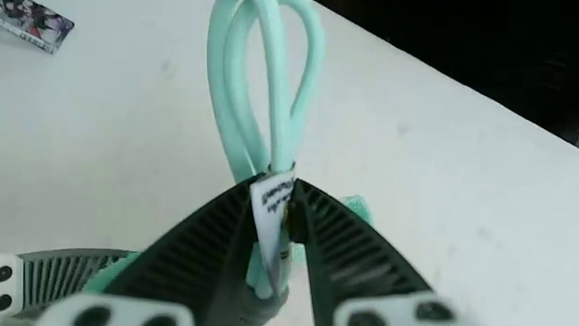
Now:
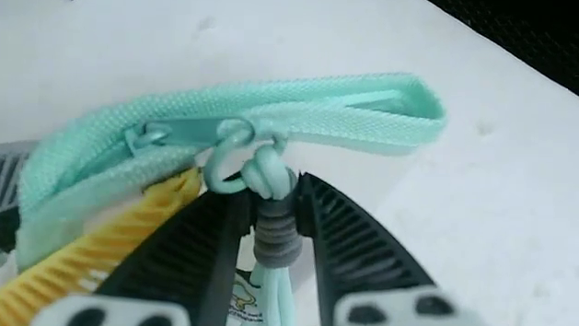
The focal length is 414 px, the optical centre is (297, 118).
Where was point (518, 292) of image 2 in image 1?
[434, 246]
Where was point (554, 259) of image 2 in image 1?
[461, 218]
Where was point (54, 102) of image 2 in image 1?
[49, 141]
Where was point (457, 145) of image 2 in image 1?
[382, 139]
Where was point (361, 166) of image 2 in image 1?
[307, 164]
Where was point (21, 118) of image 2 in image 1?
[23, 157]
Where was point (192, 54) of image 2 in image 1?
[160, 88]
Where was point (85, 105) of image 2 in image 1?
[75, 141]
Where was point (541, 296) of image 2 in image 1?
[452, 247]
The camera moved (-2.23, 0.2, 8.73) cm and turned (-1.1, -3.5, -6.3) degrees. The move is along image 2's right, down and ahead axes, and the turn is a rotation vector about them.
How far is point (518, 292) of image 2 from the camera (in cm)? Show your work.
Match in image 1: (434, 246)
Lens distortion: small
With the camera's turn undone = (434, 246) rotated by (1.1, 3.5, 6.3) degrees = (447, 256)
Parallax in x = 447 - 518 = -71 px
Pixels from centre = 447 - 297 = 150 px
Depth = (focal length * move right - pixels from centre * move ahead) / parallax = (414 * (-2.23) - 150 * 8.73) / (-71) = (-923.22 - 1309.5) / (-71) = -2232.72 / (-71) = 31.4 cm
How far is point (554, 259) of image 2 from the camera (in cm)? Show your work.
Match in image 1: (461, 218)
Lens distortion: small
With the camera's turn undone = (461, 218) rotated by (1.1, 3.5, 6.3) degrees = (478, 231)
Parallax in x = 478 - 554 = -76 px
Pixels from centre = 478 - 297 = 181 px
Depth = (focal length * move right - pixels from centre * move ahead) / parallax = (414 * (-2.23) - 181 * 8.73) / (-76) = (-923.22 - 1580.13) / (-76) = -2503.35 / (-76) = 32.9 cm
